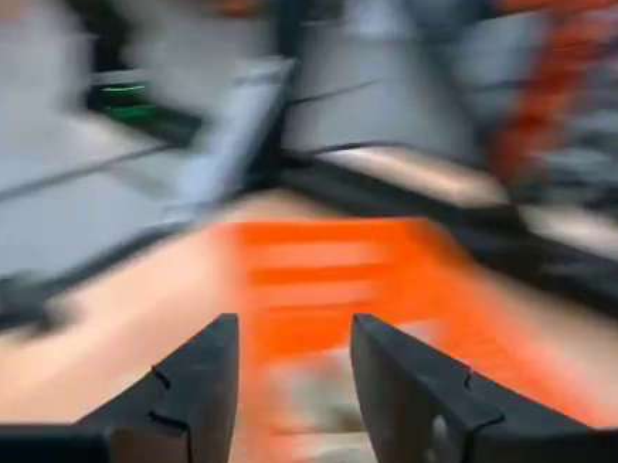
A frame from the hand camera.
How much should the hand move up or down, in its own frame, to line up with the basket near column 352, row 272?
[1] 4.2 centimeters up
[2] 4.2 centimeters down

2

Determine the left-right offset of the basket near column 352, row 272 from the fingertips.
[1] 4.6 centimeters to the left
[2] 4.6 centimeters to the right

2

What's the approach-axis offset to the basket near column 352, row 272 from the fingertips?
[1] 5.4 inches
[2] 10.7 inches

1

